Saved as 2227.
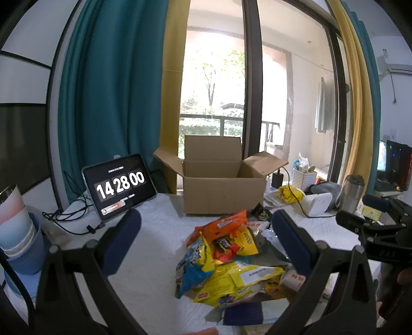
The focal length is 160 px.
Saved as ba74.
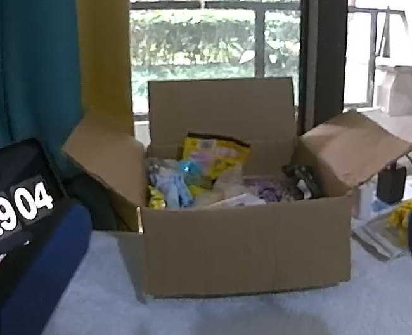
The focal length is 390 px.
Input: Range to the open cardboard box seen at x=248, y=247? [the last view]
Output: ~41.2 cm
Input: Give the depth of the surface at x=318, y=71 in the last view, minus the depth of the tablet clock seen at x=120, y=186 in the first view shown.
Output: 13.6 cm
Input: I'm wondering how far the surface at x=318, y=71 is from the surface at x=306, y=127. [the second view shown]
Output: ~10.9 cm
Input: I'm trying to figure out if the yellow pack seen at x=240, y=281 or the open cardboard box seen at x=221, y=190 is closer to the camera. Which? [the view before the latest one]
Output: the yellow pack
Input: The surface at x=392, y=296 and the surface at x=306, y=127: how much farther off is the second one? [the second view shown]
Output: ~23.2 cm
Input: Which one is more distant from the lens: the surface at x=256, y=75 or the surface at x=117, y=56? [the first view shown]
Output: the surface at x=256, y=75
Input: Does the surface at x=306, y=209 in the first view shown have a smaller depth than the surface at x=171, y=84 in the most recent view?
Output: yes
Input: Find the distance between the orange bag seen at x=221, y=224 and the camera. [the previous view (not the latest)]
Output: ~33.8 cm
